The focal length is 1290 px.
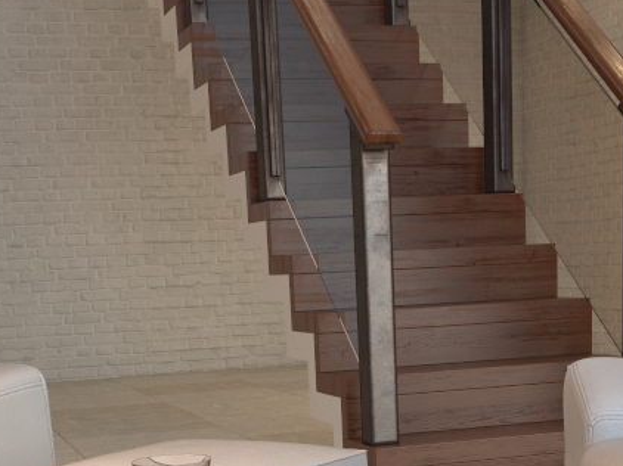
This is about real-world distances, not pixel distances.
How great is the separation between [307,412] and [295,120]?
6.89 ft

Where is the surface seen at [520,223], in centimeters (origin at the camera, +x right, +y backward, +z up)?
(79, -500, 3)

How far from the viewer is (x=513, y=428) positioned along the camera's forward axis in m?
4.06

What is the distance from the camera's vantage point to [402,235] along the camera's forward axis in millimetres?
4860

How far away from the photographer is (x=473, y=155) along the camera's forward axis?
206 inches

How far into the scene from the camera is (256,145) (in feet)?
17.2

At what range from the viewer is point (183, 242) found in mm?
9200

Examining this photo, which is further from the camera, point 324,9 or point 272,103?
point 272,103

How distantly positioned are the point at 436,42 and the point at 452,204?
0.98 meters

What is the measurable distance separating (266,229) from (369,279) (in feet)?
3.32

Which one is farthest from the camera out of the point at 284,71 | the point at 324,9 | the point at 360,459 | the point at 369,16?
the point at 369,16

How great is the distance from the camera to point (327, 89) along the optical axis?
13.8 feet

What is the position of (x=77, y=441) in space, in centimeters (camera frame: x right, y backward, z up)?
(-101, -552, -88)

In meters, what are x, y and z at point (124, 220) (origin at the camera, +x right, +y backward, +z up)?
(-1.27, -9.08, 0.07)

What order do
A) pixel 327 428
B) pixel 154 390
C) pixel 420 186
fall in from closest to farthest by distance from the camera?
pixel 420 186
pixel 327 428
pixel 154 390

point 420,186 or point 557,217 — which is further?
point 420,186

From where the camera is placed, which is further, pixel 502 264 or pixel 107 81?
pixel 107 81

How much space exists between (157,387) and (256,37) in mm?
3695

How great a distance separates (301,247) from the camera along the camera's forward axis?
4.75 metres

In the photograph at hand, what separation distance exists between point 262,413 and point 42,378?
3.71 meters

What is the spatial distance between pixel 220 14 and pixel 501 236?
1422 millimetres

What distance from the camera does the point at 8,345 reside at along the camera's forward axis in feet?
28.9

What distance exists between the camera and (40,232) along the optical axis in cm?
891
